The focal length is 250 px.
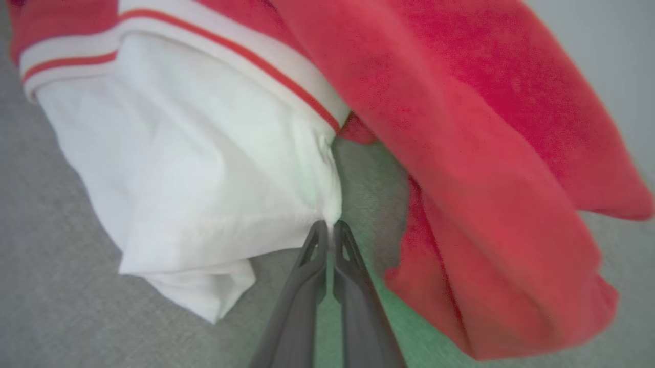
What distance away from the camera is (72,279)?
0.10 meters

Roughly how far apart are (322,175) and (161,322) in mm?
87

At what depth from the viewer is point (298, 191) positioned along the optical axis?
10.1cm

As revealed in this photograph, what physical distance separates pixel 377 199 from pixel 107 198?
11.3 centimetres

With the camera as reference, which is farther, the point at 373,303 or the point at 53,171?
the point at 53,171

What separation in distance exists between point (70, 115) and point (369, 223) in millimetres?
135

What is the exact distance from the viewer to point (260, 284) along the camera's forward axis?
4.17 inches

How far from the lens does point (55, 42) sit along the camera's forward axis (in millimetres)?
97

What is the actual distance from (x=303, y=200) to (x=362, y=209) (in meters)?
0.03

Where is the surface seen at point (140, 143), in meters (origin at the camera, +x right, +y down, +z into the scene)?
(-0.073, -0.016, 0.098)

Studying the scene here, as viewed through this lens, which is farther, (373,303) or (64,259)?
(64,259)

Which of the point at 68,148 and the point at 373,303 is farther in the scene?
the point at 68,148

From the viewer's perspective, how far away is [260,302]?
0.10 m

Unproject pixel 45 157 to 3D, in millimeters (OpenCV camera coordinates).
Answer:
(-119, -12, 103)

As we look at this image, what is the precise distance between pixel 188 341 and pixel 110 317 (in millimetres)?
32

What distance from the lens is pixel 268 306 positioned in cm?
10.5

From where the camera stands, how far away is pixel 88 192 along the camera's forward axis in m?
0.10

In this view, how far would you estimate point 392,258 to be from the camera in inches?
4.55

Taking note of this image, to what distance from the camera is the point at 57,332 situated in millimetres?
95

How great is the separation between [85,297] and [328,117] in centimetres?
12.0

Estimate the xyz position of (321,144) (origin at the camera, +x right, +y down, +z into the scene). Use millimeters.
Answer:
(-2, -16, 102)
